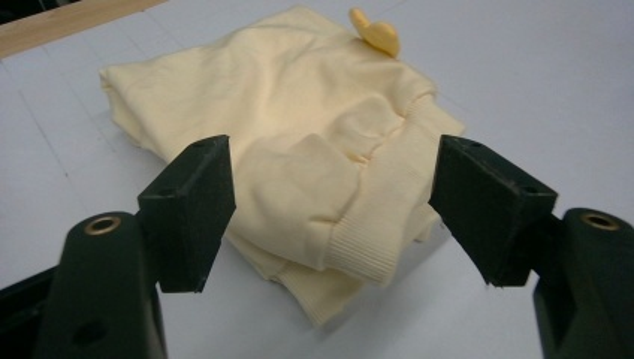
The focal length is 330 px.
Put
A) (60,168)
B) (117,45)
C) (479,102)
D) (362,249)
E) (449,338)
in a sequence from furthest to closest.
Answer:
(117,45), (479,102), (60,168), (449,338), (362,249)

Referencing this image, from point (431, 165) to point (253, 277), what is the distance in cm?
10.5

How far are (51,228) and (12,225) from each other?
21 mm

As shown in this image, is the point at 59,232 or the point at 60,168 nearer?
the point at 59,232

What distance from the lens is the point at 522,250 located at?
0.257 feet

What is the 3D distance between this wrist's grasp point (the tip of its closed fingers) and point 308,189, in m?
0.033

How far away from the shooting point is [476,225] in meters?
0.088

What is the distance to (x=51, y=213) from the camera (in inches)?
7.18

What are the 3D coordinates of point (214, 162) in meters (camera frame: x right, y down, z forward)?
(-0.029, -0.005, 0.092)

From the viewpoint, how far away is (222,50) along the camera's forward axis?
0.215m

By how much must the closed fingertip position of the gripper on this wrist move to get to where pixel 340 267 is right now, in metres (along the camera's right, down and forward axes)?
(0.005, 0.040, 0.025)

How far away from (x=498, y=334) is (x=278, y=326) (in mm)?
104

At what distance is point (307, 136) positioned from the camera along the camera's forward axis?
0.549 feet

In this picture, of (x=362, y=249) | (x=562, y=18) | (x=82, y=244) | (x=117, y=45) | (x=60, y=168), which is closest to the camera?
(x=82, y=244)

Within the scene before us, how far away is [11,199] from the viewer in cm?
18.7

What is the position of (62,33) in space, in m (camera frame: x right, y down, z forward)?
(-0.243, -0.139, 0.306)

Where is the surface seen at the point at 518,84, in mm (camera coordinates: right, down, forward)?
(162, -77, 260)

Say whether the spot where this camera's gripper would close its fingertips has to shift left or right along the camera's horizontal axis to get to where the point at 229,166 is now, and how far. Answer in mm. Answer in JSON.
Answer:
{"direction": "left", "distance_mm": 33}

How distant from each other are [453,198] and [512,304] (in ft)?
0.334

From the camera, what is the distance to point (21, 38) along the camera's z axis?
30.3 cm

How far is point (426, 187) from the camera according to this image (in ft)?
0.503

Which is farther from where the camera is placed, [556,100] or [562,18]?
[562,18]

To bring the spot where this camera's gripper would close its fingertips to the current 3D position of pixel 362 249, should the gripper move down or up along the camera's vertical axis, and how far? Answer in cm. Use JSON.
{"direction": "down", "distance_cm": 3.3}

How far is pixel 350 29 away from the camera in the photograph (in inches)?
11.67

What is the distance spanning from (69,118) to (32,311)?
0.215 metres

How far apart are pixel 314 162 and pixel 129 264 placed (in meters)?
0.099

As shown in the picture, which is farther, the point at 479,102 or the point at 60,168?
the point at 479,102
